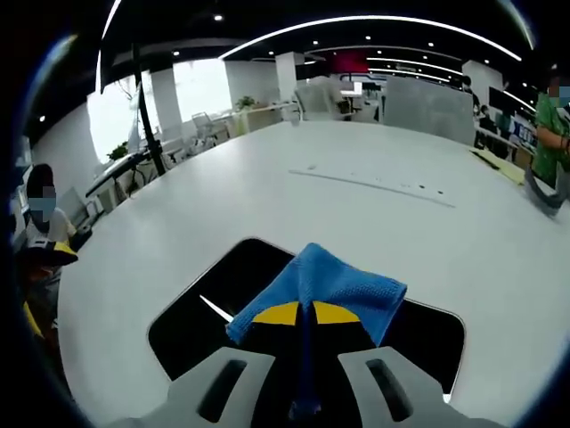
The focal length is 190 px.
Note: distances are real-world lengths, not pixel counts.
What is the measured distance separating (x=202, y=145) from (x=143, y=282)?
13.809 feet

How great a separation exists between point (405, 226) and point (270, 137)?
1.832 ft

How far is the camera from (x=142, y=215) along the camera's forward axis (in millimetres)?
296

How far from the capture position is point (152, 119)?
2.97 meters

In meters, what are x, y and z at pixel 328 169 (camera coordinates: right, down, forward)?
(0.061, -0.088, 0.331)

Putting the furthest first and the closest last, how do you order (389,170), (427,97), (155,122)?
(155,122)
(427,97)
(389,170)

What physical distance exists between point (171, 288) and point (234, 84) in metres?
5.82

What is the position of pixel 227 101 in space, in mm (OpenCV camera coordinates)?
(-1843, -3224, 4233)

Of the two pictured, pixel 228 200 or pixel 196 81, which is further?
pixel 196 81

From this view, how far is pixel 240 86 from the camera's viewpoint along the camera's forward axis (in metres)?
4.33

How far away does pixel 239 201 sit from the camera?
0.914ft

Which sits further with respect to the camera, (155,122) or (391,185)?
(155,122)

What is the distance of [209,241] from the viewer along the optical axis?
0.688ft

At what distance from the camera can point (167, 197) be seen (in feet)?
1.11

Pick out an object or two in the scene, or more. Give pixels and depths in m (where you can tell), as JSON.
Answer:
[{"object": "blue cleaning cloth", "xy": [324, 283], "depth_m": 0.122}, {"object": "mirror", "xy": [201, 307]}]

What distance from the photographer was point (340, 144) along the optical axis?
0.46m

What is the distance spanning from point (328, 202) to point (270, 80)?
652.5 centimetres

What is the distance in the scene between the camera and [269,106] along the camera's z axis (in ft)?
11.29
